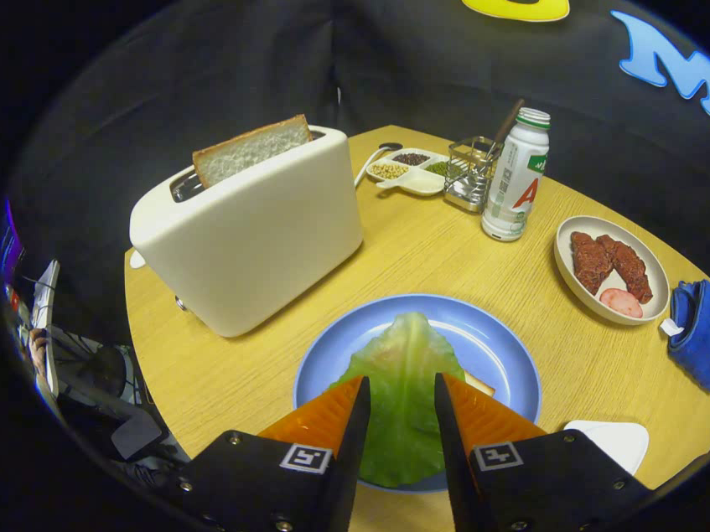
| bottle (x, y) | 515,177 |
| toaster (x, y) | 255,228 |
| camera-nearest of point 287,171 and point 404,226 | Point 287,171. |
